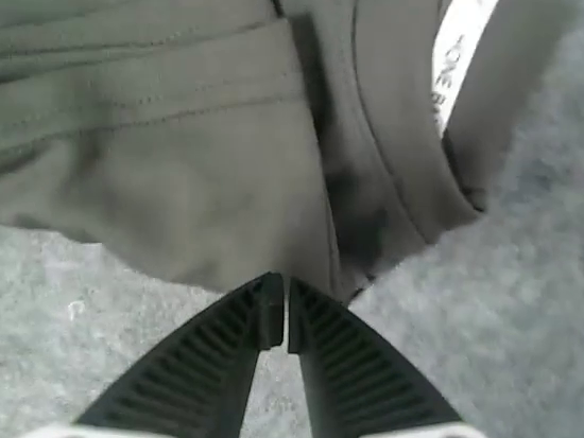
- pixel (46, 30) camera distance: 134 mm
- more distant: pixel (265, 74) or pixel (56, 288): Pixel (56, 288)
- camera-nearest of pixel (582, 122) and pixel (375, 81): Pixel (375, 81)
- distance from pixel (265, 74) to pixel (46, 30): 62 mm
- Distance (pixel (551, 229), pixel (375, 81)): 84 mm
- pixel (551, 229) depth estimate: 160 mm
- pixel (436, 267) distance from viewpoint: 164 mm
